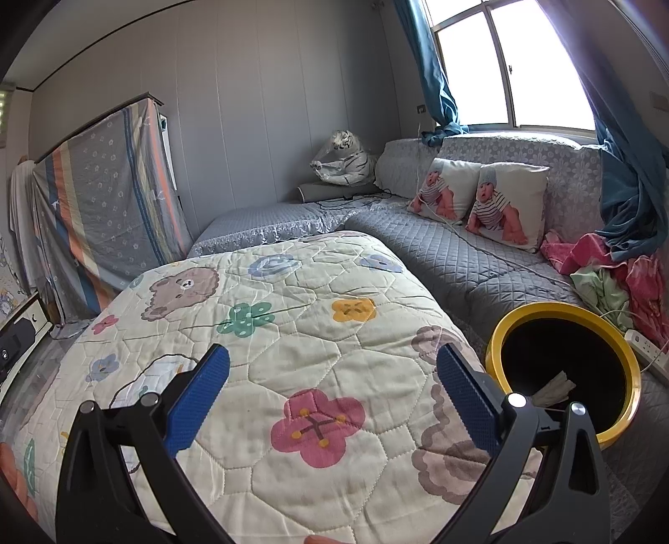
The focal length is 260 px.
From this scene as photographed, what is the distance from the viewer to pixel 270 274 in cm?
50.6

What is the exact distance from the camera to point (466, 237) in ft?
3.18

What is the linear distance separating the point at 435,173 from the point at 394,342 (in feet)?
4.22

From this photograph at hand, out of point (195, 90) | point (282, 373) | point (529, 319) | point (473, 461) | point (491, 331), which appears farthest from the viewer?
point (195, 90)

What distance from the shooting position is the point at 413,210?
1.37 m

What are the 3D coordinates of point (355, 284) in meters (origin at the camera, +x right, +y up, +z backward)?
(0.034, -0.020, -0.407)

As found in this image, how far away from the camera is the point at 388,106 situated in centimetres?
222.4

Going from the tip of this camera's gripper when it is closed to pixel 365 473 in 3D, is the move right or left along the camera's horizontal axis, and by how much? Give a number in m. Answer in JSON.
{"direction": "right", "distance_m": 0.021}

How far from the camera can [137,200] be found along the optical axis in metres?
1.45

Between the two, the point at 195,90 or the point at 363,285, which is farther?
the point at 195,90

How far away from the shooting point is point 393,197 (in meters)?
1.91

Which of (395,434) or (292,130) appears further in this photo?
(292,130)

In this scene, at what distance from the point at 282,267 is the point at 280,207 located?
5.402 ft

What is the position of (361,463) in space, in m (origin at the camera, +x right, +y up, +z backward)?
(0.021, -0.142, -0.152)

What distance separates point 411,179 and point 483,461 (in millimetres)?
1867

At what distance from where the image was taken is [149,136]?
1.32 m

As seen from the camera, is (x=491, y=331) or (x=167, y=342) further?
(x=491, y=331)

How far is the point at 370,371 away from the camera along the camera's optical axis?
0.792 ft

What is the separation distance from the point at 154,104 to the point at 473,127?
247.7cm

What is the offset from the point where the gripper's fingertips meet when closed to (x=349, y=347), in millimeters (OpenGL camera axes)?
(16, -48, -154)

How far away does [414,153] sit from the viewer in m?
1.75

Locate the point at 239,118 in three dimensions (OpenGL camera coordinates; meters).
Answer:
(-0.850, 1.383, -1.907)

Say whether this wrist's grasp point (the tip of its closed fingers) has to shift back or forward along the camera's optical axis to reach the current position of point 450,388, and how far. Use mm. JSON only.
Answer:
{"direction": "back", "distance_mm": 39}

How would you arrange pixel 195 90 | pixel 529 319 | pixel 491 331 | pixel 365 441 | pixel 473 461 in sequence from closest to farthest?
pixel 473 461
pixel 365 441
pixel 529 319
pixel 491 331
pixel 195 90

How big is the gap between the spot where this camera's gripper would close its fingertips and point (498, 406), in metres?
0.09

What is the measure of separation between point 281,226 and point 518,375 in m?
1.35

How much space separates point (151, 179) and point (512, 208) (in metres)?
2.19
